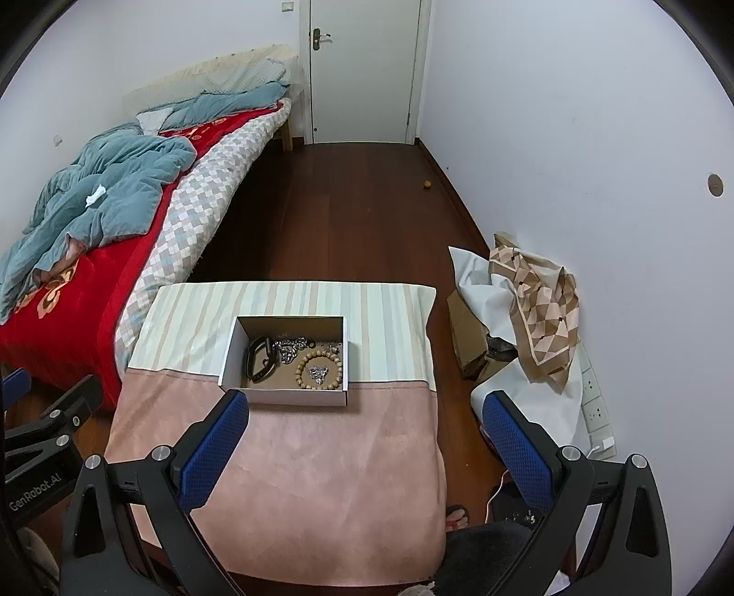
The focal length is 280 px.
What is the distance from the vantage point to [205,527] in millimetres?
277

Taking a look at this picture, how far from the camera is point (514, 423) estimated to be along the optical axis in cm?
8.6

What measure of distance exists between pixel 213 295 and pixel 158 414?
26.9 centimetres

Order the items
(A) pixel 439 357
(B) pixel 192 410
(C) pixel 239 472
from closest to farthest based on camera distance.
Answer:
(C) pixel 239 472, (B) pixel 192 410, (A) pixel 439 357

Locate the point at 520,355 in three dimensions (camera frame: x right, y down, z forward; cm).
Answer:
(44.9, 12.6, 72.3)

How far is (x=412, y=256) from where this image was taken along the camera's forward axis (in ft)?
4.215

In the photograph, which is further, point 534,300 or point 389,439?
point 534,300

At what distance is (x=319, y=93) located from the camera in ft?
5.620

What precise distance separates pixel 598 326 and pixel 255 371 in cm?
83.9

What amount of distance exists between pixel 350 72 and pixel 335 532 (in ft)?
8.152

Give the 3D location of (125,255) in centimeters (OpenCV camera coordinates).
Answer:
(-61.8, -14.7, 52.5)

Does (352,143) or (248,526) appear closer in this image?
(248,526)

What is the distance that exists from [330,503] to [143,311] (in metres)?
0.535

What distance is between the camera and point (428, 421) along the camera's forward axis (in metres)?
0.410

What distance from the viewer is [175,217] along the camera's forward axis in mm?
651

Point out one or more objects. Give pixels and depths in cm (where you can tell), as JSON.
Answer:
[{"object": "wooden bead bracelet", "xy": [319, 372]}, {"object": "white cardboard box", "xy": [285, 397], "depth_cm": 37.9}, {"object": "silver chain", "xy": [289, 349]}, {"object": "cloth-covered table", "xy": [298, 468], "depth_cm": 35.7}, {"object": "black band", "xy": [262, 360]}, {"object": "brown carton", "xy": [468, 335], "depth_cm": 85.3}]

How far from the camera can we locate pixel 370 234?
1.370m

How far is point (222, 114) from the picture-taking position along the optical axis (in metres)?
1.313
